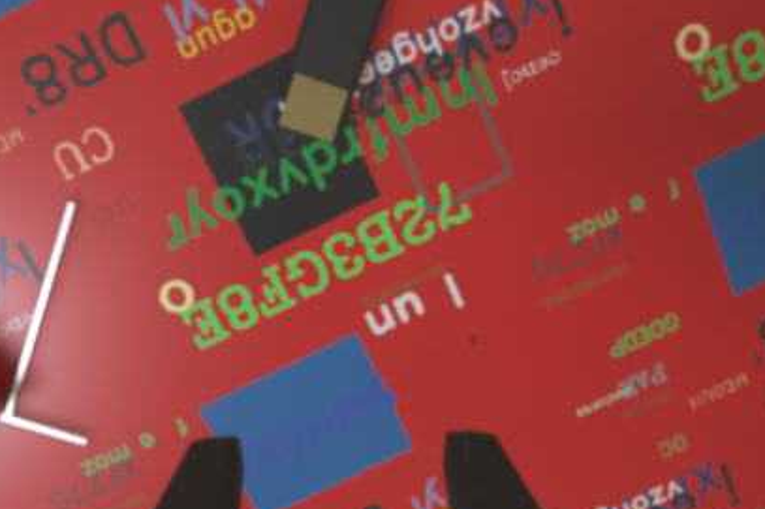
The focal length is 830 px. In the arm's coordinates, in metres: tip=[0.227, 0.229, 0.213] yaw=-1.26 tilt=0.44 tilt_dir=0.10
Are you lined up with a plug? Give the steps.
Plug: at (329, 61)
Spot straight below the gripper: (292, 254)
Error right in the picture ~ 0.015 m
Error up in the picture ~ 0.066 m
Picture right, in the arm's axes = (cos(yaw), sin(yaw)) = (cos(-1.26), sin(-1.26)) = (0.306, -0.952)
Picture up, in the arm's axes = (-sin(yaw), cos(yaw)) = (0.952, 0.306)
Move = error right * picture right + error up * picture up = 0.015 * (0.306, -0.952) + 0.066 * (0.952, 0.306) = (0.067, 0.006) m
Target = tip + move = (0.227, 0.229) + (0.067, 0.006) = (0.294, 0.235) m
Distance to move = sqrt(0.067**2 + 0.006**2) = 0.067 m
Lined up (within 0.02 m)? 0.067 >= 0.02, so no
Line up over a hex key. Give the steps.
Hex key: at (34, 335)
Spot straight below the gripper: (292, 254)
Error right in the picture ~ -0.095 m
Error up in the picture ~ -0.024 m
Picture right, in the arm's axes = (cos(yaw), sin(yaw)) = (cos(-1.26), sin(-1.26)) = (0.306, -0.952)
Picture up, in the arm's axes = (-sin(yaw), cos(yaw)) = (0.952, 0.306)
Move = error right * picture right + error up * picture up = -0.095 * (0.306, -0.952) + (-0.024) * (0.952, 0.306) = (-0.052, 0.083) m
Target = tip + move = (0.227, 0.229) + (-0.052, 0.083) = (0.175, 0.312) m
Distance to move = sqrt((-0.052)**2 + 0.083**2) = 0.098 m
Lined up before moving (within 0.02 m)? 0.098 >= 0.02, so no
